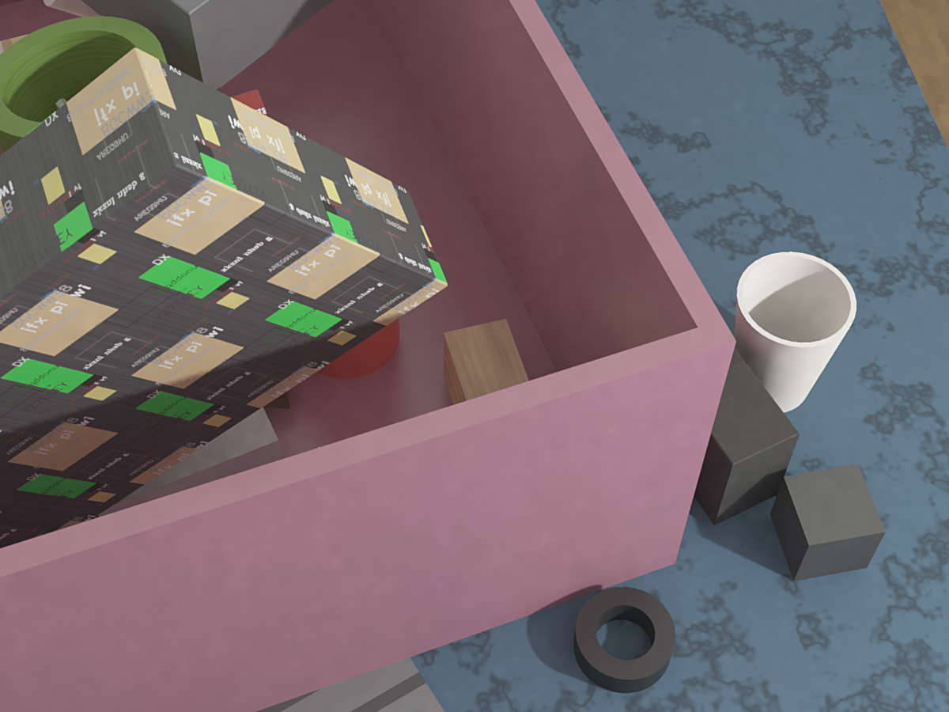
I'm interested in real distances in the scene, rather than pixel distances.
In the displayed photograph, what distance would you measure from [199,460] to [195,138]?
0.998 ft

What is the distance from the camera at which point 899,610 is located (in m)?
0.825

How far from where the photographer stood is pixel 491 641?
0.812 m

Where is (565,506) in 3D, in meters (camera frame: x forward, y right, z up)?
(0.728, 0.045, -0.074)

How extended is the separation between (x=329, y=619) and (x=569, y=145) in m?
0.269

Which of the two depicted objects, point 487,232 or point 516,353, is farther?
point 487,232

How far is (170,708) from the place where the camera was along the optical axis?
744 millimetres

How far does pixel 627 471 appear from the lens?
0.722m

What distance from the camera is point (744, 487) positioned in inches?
32.70

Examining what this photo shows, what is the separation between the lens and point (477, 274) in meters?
0.952

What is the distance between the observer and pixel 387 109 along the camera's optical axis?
1.033 meters

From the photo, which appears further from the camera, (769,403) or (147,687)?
(769,403)

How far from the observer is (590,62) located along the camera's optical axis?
106.8 cm

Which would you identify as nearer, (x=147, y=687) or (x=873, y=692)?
(x=147, y=687)

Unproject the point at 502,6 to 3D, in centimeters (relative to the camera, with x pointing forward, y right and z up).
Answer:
(79.7, 1.5, 18.9)

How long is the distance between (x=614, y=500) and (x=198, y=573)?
217 mm

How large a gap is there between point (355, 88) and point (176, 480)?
0.343 m
